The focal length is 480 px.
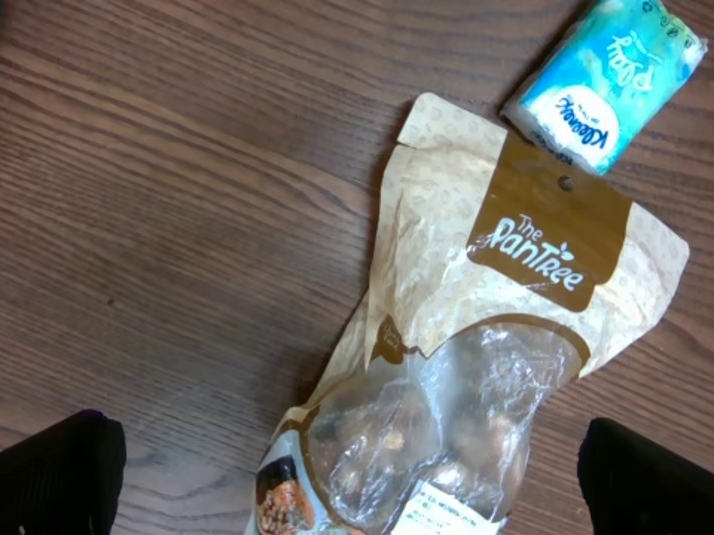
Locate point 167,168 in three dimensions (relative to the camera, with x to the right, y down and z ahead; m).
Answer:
(-0.090, -0.047, 0.228)

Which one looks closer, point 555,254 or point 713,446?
point 555,254

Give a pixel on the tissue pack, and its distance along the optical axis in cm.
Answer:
[607, 75], 21.0 cm

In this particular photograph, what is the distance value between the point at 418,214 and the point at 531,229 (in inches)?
1.90

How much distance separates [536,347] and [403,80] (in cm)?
13.8

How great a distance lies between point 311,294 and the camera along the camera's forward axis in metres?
0.240

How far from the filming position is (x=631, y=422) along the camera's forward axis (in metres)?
0.261

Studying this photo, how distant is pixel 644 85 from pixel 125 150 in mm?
237

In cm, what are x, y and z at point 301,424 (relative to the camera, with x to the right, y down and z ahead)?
(-2.5, 7.0, 21.5)

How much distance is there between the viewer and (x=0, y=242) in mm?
226

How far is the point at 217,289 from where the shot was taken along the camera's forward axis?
0.236 metres

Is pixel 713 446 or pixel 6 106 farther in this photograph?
pixel 713 446

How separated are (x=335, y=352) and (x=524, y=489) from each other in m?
0.128

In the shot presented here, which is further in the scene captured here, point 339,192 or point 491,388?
point 339,192

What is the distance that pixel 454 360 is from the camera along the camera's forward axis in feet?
0.706

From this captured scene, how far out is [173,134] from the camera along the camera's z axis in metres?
0.227

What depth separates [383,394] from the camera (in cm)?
22.0

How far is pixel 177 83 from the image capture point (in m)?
0.224
